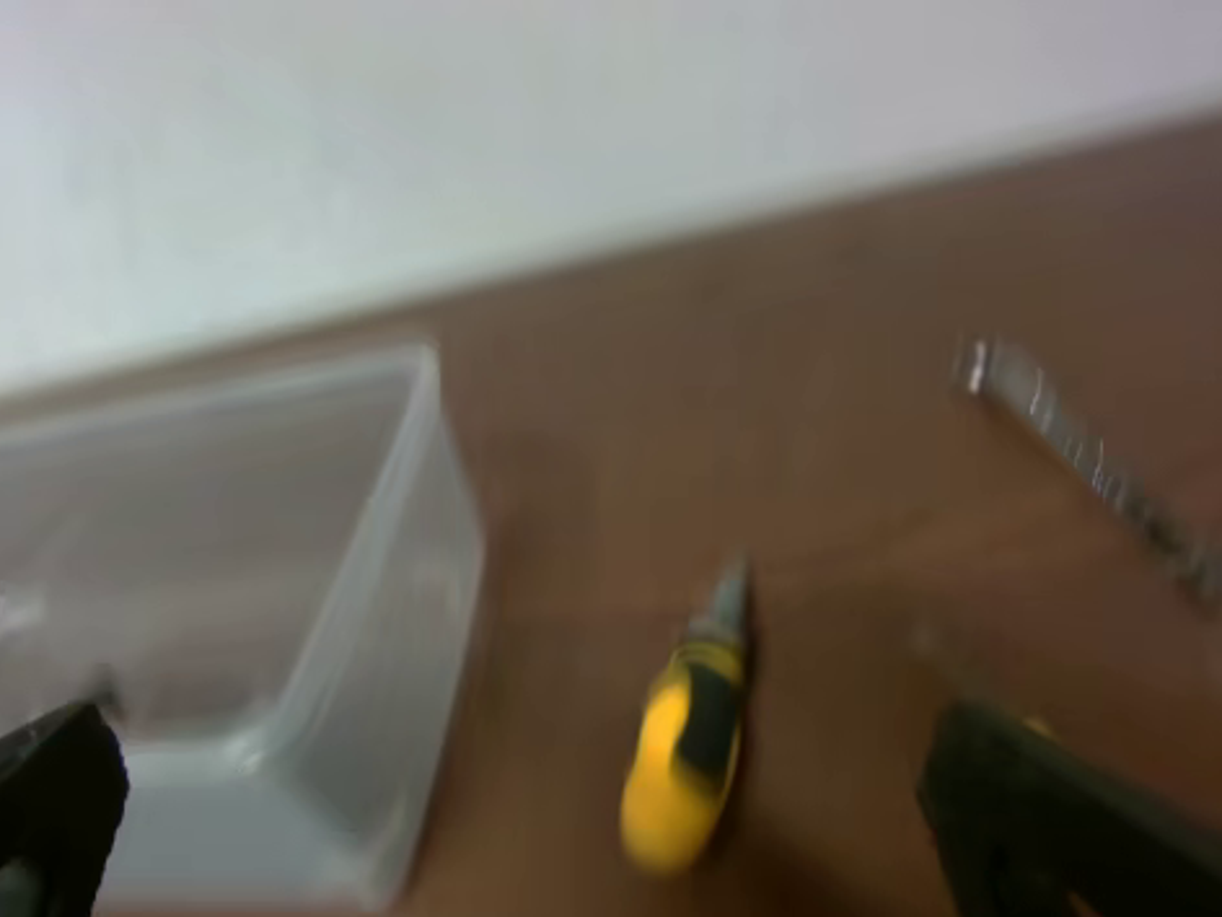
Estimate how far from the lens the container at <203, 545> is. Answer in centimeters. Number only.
41
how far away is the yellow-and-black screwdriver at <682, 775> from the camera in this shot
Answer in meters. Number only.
0.23
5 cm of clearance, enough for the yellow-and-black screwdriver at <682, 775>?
Yes
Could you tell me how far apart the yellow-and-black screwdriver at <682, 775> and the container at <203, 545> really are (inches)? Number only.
11
